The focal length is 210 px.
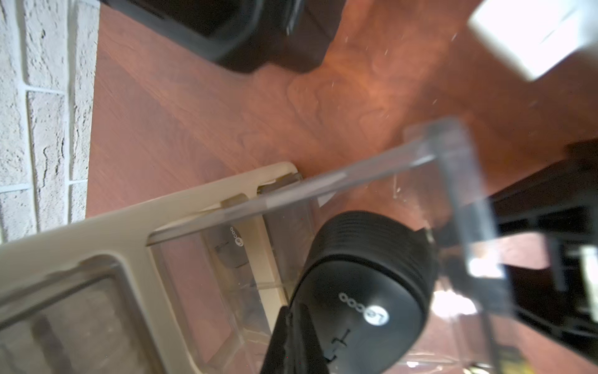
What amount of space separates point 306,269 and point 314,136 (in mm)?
139

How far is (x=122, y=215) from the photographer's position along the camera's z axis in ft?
0.281

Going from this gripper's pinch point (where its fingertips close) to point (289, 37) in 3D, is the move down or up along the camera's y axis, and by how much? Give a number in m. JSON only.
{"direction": "up", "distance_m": 0.120}

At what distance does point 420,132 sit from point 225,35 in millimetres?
153

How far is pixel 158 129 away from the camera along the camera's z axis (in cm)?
30.5

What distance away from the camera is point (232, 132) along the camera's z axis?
24.8 cm

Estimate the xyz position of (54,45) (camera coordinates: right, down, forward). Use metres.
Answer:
(-0.330, -0.190, 0.288)

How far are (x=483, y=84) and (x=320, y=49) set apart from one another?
0.381 ft

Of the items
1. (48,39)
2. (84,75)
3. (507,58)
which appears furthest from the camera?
(84,75)

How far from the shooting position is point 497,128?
148 mm

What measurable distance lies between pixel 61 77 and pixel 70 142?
0.113 m

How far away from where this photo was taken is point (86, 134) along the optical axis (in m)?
0.388

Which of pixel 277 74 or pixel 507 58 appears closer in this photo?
pixel 507 58

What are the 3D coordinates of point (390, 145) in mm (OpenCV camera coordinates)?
(82, -38, 179)

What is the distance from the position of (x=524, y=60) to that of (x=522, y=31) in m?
0.016

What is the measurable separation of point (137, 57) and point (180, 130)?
4.47 inches

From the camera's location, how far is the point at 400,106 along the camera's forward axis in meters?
0.170

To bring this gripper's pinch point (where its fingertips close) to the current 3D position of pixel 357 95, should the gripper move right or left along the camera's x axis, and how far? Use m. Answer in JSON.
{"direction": "right", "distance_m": 0.054}

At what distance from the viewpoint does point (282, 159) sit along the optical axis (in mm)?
229

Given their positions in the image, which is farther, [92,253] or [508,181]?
[508,181]

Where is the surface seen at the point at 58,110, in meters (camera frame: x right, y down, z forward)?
(-0.378, -0.124, 0.335)

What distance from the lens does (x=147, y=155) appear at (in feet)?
1.082

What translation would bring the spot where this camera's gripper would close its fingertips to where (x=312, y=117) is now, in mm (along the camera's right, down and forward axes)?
(17, -119, 108)

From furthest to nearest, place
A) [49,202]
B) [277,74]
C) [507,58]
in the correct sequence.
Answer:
[49,202] > [277,74] > [507,58]

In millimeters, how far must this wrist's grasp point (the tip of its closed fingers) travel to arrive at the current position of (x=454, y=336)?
192

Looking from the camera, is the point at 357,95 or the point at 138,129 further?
the point at 138,129

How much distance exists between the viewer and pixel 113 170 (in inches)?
15.14
